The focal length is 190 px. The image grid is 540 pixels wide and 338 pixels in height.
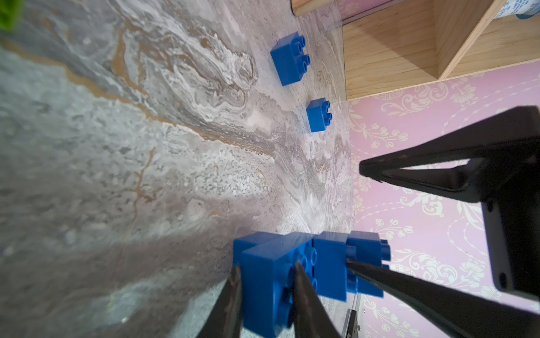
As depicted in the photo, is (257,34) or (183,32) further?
(257,34)

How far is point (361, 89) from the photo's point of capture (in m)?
0.528

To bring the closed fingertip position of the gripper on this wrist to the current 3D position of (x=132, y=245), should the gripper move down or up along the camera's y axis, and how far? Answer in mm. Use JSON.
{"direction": "up", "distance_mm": 23}

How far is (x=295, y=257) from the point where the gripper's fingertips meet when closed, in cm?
1.6

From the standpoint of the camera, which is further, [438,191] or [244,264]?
[438,191]

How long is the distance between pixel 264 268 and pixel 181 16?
120 millimetres

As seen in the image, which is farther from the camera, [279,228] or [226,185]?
[279,228]

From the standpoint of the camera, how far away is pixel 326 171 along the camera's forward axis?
0.320m

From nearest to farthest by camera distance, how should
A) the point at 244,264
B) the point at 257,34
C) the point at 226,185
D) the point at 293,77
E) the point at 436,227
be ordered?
the point at 244,264 → the point at 226,185 → the point at 257,34 → the point at 293,77 → the point at 436,227

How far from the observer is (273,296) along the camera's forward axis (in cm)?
8.1

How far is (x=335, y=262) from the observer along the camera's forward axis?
0.375ft

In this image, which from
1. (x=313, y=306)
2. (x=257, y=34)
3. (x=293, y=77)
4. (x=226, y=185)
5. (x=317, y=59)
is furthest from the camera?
(x=317, y=59)

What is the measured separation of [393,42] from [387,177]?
1.700ft

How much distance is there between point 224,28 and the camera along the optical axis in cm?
12.0

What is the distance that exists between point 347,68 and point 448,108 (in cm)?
29.1

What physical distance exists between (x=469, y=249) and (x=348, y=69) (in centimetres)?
56.2

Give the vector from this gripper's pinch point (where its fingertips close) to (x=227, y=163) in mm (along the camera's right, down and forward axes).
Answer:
(-25, -52, 21)

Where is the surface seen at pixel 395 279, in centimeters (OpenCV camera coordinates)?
(6.3, 5.2, 9.3)

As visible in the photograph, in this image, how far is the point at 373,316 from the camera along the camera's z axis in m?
0.634

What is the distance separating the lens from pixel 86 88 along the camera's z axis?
2.42 inches

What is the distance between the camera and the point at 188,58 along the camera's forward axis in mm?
96

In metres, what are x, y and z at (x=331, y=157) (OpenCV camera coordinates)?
(0.119, -0.015, 0.355)

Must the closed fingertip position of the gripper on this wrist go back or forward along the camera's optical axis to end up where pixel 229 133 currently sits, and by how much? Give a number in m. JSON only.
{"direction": "forward", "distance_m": 0.024}

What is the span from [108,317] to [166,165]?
0.053m

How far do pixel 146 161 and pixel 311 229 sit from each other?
0.685 ft

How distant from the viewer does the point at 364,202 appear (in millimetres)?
634

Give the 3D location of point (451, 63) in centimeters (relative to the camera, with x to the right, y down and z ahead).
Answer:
(35.5, -18.5, 36.6)
